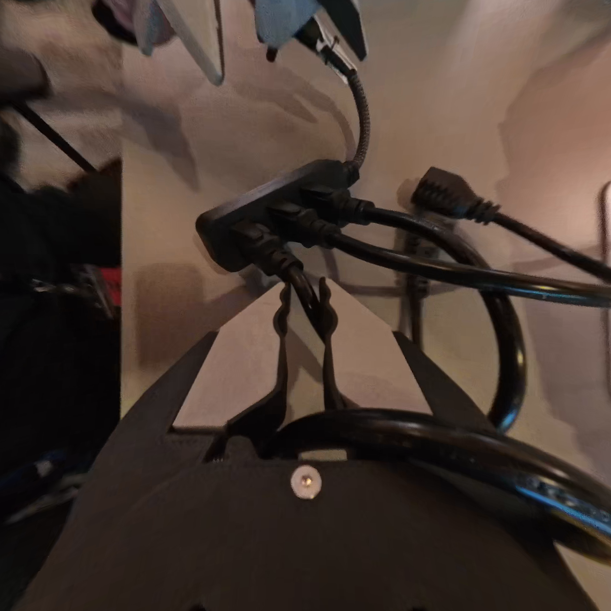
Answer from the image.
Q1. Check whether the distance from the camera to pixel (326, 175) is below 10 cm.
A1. no

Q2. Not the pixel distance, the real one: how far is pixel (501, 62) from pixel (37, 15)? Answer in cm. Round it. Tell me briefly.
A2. From pixel (501, 62) to pixel (37, 15) it is 193 cm.

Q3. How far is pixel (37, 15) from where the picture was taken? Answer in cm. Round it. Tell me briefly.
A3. Pixel (37, 15) appears at a camera distance of 113 cm.

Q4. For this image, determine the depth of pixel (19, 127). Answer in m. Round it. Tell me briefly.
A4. The depth of pixel (19, 127) is 1.04 m.

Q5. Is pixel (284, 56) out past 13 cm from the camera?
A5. yes

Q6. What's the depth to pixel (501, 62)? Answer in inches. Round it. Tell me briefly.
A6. Pixel (501, 62) has a depth from the camera of 10 in.

